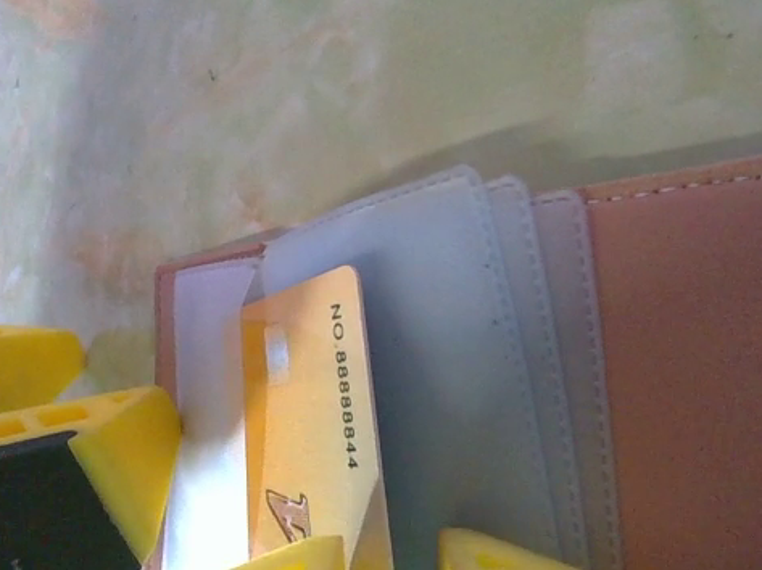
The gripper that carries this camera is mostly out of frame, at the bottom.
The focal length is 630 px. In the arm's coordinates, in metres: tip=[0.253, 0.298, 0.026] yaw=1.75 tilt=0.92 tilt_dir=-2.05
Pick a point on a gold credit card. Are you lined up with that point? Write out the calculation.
Gold credit card: pixel (308, 408)
Where the gripper would land if lowered vertically: (391, 562)
Error right in the image ~ -0.018 m
Error up in the image ~ 0.023 m
Image right, in the arm's axes = (cos(yaw), sin(yaw)) = (cos(1.75), sin(1.75)) = (-0.178, 0.984)
Image up, in the arm's axes = (-sin(yaw), cos(yaw)) = (-0.984, -0.178)
Move = error right * image right + error up * image up = -0.018 * (-0.178, 0.984) + 0.023 * (-0.984, -0.178) = (-0.019, -0.022) m
Target = tip + move = (0.253, 0.298) + (-0.019, -0.022) = (0.234, 0.276) m
Length of the move = sqrt((-0.019)**2 + (-0.022)**2) = 0.029 m
Lined up (within 0.02 m)? 0.029 >= 0.02, so no
